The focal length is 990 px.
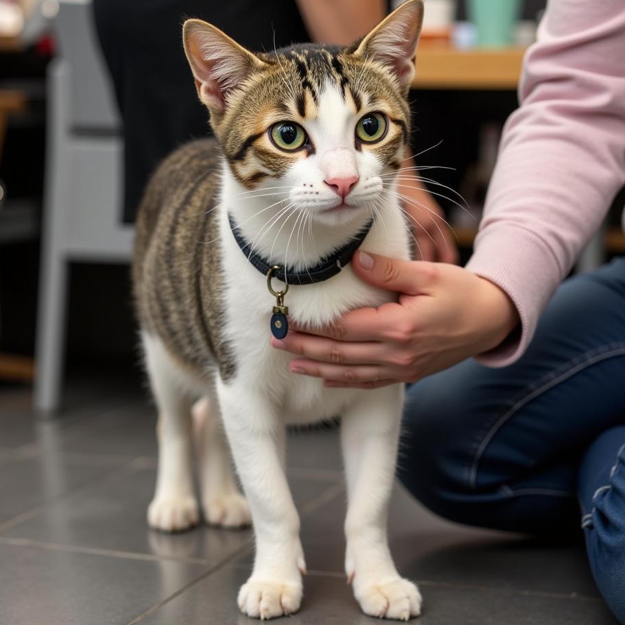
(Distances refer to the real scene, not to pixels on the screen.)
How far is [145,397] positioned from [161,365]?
1197mm

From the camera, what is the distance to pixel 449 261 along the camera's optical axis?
1612mm

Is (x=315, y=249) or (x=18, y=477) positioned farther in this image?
(x=18, y=477)

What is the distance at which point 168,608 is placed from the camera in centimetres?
133

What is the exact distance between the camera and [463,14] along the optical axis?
3112mm

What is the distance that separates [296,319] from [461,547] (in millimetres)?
564

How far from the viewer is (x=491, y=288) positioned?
4.05 ft

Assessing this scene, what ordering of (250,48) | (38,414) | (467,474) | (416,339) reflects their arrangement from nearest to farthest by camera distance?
(416,339) < (467,474) < (250,48) < (38,414)

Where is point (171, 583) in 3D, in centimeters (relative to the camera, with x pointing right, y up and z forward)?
(-20, -39, 142)

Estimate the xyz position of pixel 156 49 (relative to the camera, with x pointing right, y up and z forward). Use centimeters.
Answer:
(-30, 50, 187)

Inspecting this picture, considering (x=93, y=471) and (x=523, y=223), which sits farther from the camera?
(x=93, y=471)

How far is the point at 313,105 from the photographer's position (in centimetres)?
110

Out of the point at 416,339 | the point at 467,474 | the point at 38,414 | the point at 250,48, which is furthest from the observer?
the point at 38,414

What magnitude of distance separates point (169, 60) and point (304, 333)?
870mm

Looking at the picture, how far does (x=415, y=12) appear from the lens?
1196 millimetres

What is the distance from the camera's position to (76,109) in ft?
8.40

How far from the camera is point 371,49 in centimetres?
120

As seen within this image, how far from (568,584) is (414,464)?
0.29m

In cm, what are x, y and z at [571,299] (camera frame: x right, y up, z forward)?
(40, 2, 155)

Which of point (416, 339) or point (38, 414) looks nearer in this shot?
point (416, 339)

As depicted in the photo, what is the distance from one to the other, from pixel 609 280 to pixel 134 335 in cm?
211

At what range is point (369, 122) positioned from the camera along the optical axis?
3.73ft

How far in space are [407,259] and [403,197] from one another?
85mm
